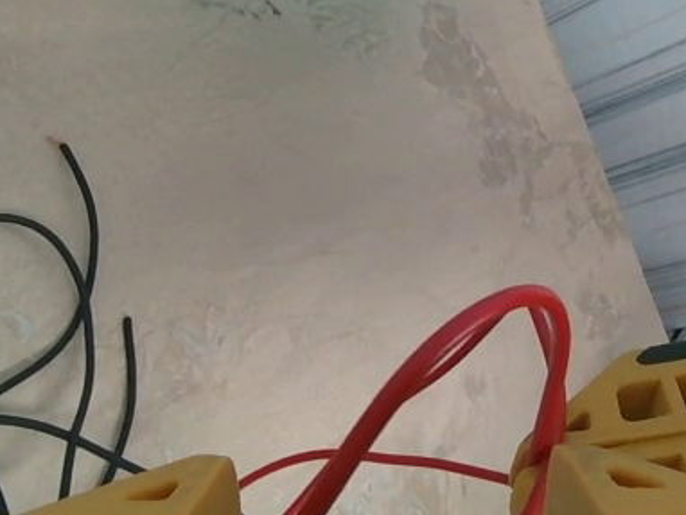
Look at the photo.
The scene depth at the point at <422, 20> is 0.497 meters.
The camera sees the point at <209, 92> at a depth of 0.342 meters.
The 3D distance between the point at <8, 366> and the point at <209, 92> comes to 0.158 meters.
The estimated depth of the point at <270, 444> from the camera is 0.321 meters.
Measured in 3D, the distance from the point at <446, 451> to the point at <270, 444> is 0.127 meters.
Measured from the camera, the point at <446, 451> is 0.404 meters away.
Along the camera's viewing axis, the point at <8, 366> is 0.251 meters out.
